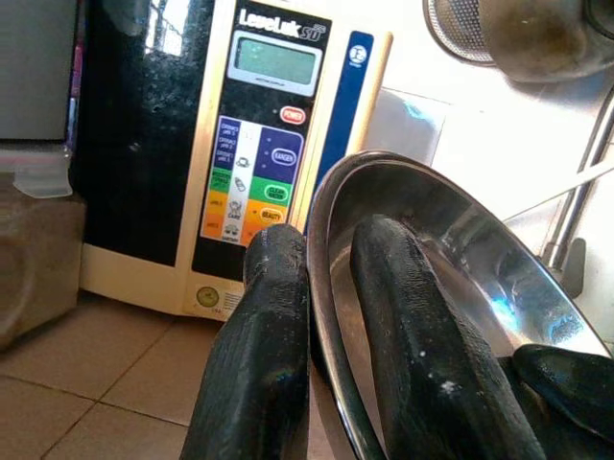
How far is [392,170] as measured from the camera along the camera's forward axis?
0.554 ft

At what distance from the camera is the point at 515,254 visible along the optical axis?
20.3 cm

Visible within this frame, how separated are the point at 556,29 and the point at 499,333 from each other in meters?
0.30

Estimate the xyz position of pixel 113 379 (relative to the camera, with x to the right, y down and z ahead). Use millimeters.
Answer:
(-139, 106, 273)

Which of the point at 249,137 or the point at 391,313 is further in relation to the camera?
the point at 249,137

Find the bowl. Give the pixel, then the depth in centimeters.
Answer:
(460, 249), 20.9 centimeters

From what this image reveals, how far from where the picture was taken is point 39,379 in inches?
10.11

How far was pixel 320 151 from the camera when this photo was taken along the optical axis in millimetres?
306

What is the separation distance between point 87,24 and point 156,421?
11.50 inches

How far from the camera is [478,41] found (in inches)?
16.05

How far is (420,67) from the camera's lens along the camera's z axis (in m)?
0.45

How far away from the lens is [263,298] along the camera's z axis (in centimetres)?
6.9

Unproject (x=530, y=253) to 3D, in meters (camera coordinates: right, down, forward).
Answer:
(0.115, 0.013, 0.202)

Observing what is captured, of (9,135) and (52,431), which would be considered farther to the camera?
(9,135)

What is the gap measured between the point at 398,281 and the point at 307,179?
0.800ft

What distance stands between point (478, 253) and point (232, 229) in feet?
0.62

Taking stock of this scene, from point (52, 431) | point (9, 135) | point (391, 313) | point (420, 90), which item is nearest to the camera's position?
point (391, 313)

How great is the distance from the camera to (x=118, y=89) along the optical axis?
299mm
